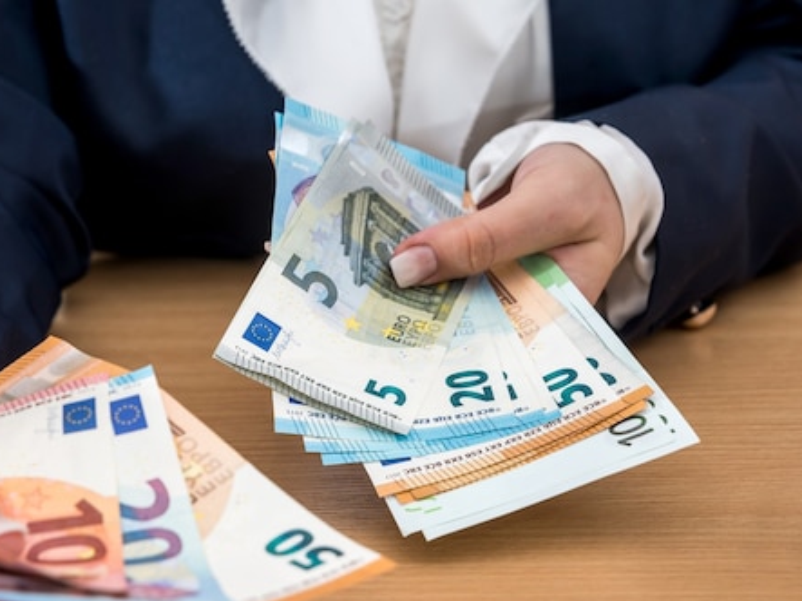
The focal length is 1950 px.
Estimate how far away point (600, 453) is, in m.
0.644
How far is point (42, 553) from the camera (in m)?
0.566
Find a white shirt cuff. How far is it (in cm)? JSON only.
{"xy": [623, 181], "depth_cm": 73.9}
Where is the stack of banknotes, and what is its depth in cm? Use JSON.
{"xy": [114, 505], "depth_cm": 59.0}
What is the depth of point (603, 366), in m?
0.679
